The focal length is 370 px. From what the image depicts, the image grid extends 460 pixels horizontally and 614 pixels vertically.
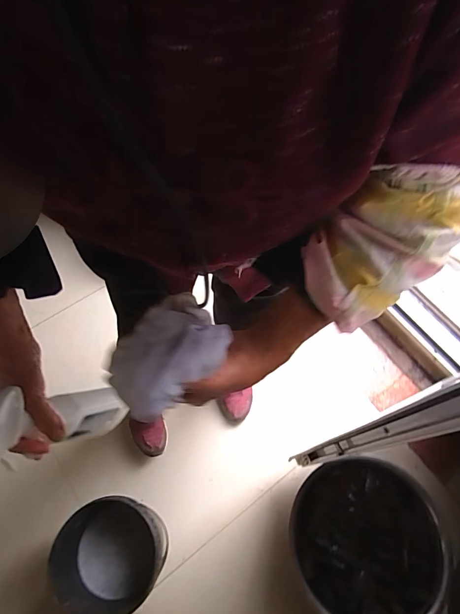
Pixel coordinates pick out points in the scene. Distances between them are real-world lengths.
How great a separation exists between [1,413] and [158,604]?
81.0 centimetres

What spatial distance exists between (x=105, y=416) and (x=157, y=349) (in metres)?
0.28

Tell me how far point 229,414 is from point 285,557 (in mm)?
382

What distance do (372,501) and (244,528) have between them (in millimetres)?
338

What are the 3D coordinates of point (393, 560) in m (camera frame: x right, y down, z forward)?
(0.382, 0.591, 0.862)

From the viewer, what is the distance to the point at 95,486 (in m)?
1.00

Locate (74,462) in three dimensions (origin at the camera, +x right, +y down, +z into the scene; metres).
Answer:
(-0.445, 0.443, 1.054)

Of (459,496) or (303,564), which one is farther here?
(459,496)

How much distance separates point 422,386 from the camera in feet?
3.67

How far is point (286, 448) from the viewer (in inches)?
40.51

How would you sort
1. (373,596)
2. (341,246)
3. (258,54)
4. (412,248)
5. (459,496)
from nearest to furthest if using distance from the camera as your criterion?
(258,54)
(412,248)
(341,246)
(373,596)
(459,496)

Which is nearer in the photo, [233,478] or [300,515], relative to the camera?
[300,515]

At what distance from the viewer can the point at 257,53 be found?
0.14m

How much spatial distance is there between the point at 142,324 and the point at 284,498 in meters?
0.85

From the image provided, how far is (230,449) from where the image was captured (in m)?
1.04

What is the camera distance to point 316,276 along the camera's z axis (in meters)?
0.31

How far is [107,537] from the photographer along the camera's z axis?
907 mm

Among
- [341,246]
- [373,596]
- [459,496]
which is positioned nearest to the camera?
[341,246]

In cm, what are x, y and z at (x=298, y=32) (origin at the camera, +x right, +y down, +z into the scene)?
(2.5, -10.0, 13.5)

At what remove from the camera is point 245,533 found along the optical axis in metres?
0.98

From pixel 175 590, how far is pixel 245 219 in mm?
1021

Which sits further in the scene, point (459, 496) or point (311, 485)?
point (459, 496)

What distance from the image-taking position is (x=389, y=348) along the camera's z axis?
118.5 cm
